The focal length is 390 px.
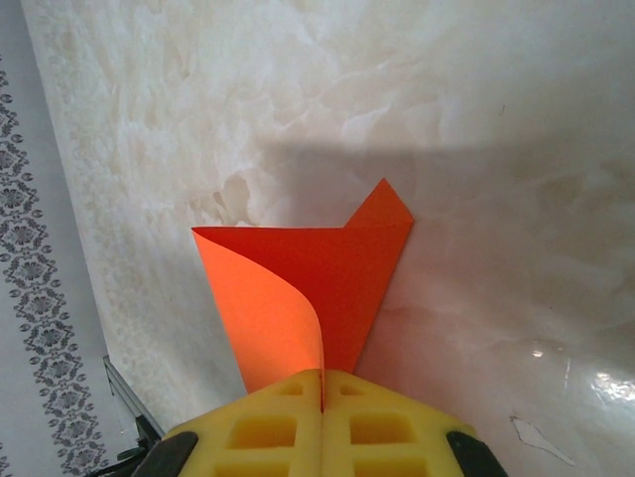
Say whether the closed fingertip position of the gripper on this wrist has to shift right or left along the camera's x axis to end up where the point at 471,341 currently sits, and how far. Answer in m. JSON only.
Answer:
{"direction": "right", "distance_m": 0.045}

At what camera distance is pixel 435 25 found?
101mm

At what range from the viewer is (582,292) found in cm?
8.9

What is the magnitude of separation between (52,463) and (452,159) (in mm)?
856

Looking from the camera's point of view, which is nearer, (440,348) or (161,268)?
(440,348)

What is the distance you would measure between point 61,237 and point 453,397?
713mm

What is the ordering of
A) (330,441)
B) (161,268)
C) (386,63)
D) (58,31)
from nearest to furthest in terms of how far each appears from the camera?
(330,441)
(386,63)
(161,268)
(58,31)

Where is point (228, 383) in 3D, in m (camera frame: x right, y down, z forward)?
(-0.061, 0.096, 0.267)

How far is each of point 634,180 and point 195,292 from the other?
253mm

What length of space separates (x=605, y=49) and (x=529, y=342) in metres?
0.069

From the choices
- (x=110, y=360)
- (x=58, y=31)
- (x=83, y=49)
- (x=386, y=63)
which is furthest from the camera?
(x=110, y=360)

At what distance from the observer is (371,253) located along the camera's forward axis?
0.399 ft

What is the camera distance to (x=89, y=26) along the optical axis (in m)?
0.326

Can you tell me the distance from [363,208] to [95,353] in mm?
738

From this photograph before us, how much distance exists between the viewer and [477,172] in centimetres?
10.1

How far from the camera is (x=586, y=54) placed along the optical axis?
78 mm

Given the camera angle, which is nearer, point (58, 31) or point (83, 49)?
point (83, 49)

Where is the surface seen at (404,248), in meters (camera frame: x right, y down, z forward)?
(0.028, 0.002, 0.126)

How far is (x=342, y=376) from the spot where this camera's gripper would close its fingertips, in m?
0.011

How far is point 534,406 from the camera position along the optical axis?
0.104 m

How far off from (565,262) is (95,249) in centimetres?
56.9

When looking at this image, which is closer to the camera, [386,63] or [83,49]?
[386,63]

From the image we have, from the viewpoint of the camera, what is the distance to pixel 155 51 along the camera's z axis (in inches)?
9.32

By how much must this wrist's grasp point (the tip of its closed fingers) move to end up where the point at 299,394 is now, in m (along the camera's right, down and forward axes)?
(-0.004, -0.004, -0.012)

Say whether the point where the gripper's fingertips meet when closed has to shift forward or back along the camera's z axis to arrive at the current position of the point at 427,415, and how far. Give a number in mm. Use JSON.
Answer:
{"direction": "back", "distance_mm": 24}

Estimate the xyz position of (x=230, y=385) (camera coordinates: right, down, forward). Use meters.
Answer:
(-0.060, 0.097, 0.266)

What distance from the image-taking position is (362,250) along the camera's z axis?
0.396 ft
